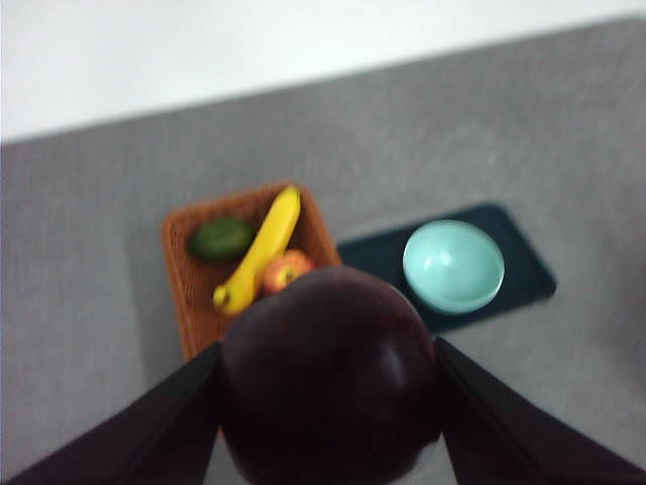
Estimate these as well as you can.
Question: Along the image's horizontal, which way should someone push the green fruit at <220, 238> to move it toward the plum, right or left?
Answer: Right

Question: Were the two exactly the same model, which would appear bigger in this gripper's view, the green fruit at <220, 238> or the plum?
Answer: The plum

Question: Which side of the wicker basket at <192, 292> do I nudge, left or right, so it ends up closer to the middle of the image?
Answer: Left

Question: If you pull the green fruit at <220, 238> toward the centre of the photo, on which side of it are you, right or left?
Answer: Right

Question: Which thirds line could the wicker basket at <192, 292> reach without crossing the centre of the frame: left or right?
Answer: Left

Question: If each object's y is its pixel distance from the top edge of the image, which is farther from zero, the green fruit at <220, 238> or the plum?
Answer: The plum

